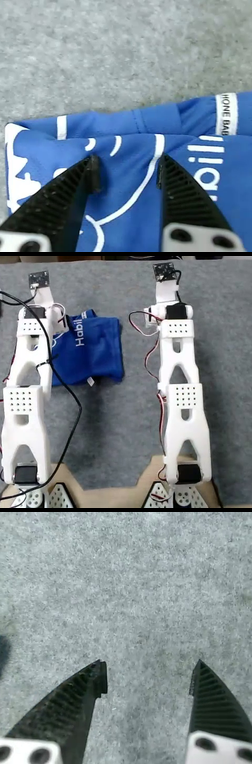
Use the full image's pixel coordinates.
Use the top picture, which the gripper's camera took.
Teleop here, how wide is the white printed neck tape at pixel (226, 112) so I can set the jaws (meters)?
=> 0.012 meters.
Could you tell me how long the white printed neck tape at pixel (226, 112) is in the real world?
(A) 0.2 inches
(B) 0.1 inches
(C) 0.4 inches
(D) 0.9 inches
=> D
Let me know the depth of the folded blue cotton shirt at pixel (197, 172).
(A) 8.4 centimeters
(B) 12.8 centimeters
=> B
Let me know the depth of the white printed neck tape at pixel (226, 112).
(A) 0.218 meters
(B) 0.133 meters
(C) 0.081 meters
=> B
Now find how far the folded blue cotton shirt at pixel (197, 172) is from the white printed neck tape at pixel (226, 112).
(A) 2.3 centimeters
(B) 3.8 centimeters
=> B
